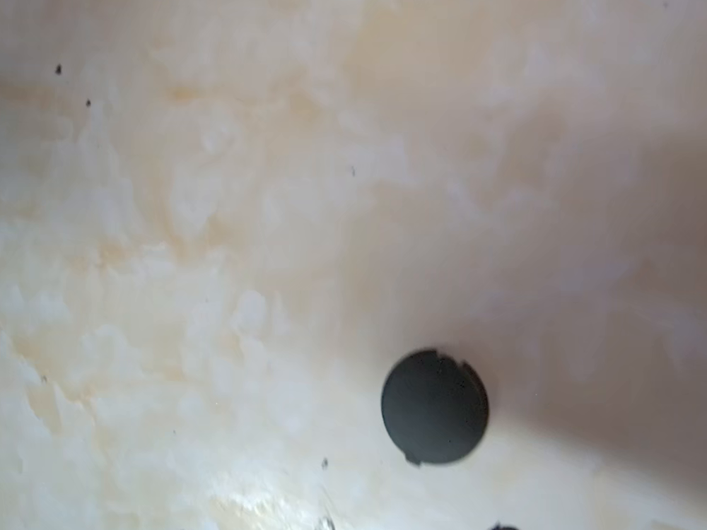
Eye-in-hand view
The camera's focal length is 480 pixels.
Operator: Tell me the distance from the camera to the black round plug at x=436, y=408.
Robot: Somewhere near 159 millimetres.
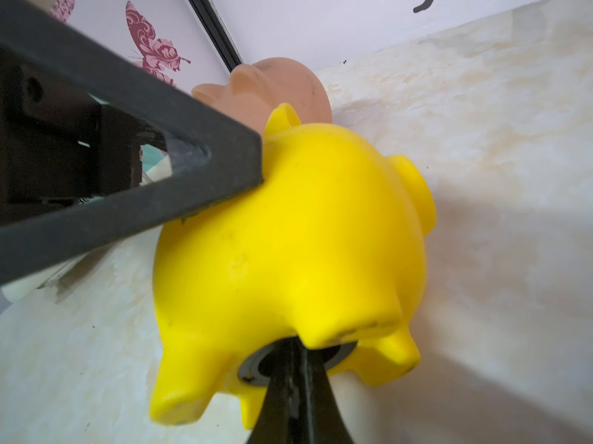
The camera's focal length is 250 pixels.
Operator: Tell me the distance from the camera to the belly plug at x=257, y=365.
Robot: Somewhere near 83 millimetres.
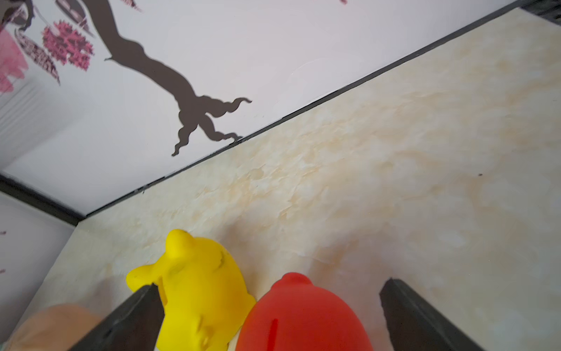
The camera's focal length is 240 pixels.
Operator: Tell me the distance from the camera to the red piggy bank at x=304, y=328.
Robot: Somewhere near 153 millimetres.
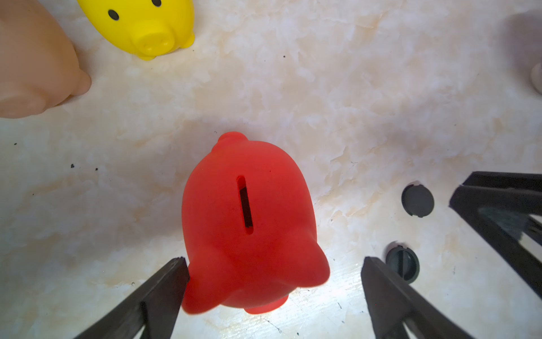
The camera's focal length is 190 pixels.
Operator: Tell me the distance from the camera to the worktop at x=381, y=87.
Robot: Somewhere near 248 millimetres.
